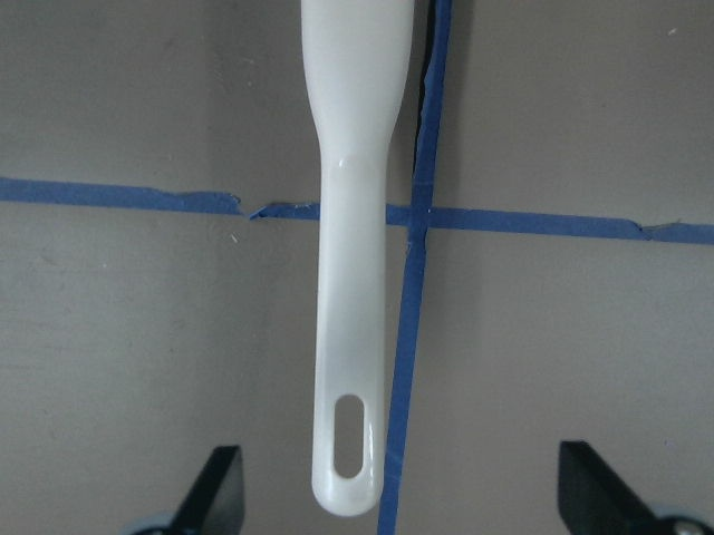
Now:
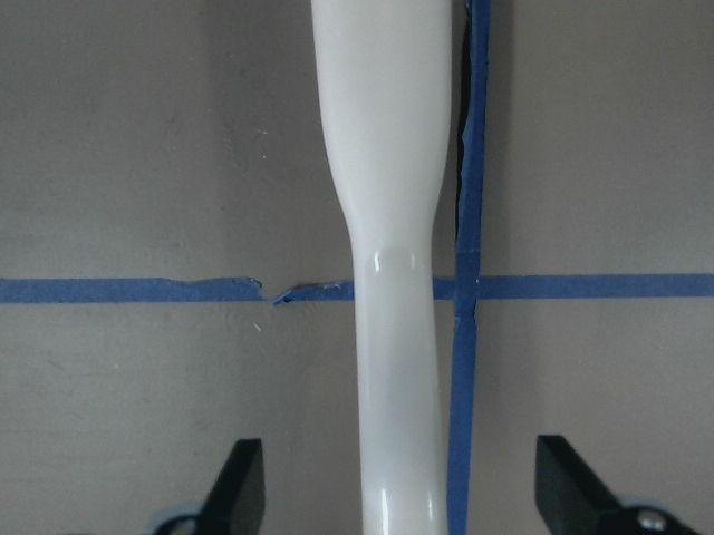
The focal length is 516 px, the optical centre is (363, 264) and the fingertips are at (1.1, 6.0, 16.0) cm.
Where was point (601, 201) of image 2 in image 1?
[540, 147]
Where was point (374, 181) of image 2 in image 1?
[343, 99]
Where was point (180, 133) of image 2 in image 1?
[175, 55]
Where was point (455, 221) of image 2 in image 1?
[414, 156]
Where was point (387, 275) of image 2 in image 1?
[348, 180]
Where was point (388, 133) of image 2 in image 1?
[357, 59]
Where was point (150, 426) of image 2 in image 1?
[132, 322]
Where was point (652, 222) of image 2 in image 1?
[581, 170]
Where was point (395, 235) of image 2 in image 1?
[358, 145]
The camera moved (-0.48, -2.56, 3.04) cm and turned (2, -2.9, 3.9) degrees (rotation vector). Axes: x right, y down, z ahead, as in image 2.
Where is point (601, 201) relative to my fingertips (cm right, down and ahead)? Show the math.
Same point in image 1: (540, 147)
Lens distortion: small
With the camera's turn undone = (540, 147) rotated by (-2, 2.9, -3.9) degrees = (560, 151)
Disparity in y = 151 - 201 = -50 px
Pixels from centre = 151 - 264 = -113 px
Depth = (focal length * move down - pixels from centre * move ahead) / disparity = (516 * (-2.56) - (-113) * 3.04) / (-50) = (-1320.96 - (-343.52)) / (-50) = -977.44 / (-50) = 19.5 cm
Right of the camera = (x - centre x) * depth / focal length = (601 - 363) * 19.5 / 516 = 9.0 cm
Down from the camera = (y - centre y) * depth / focal length = (201 - 264) * 19.5 / 516 = -2.4 cm
Offset = (right, down, depth) - fingertips = (9.0, -2.4, 19.5) - (1.1, 6.0, 16.0) = (7.9, -8.4, 3.5) cm
Would closing now pinch that exact spot? no
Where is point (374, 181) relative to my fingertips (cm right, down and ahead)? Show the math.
Same point in image 1: (343, 99)
Lens distortion: small
With the camera's turn undone = (343, 99) rotated by (-2, 2.9, -3.9) degrees = (359, 120)
Disparity in y = 120 - 181 = -61 px
Pixels from centre = 120 - 264 = -144 px
Depth = (focal length * move down - pixels from centre * move ahead) / disparity = (516 * (-2.56) - (-144) * 3.04) / (-61) = (-1320.96 - (-437.76)) / (-61) = -883.2 / (-61) = 14.5 cm
Right of the camera = (x - centre x) * depth / focal length = (374 - 363) * 14.5 / 516 = 0.3 cm
Down from the camera = (y - centre y) * depth / focal length = (181 - 264) * 14.5 / 516 = -2.3 cm
Offset = (right, down, depth) - fingertips = (0.3, -2.3, 14.5) - (1.1, 6.0, 16.0) = (-0.8, -8.3, -1.5) cm
Would closing now pinch that exact spot? no
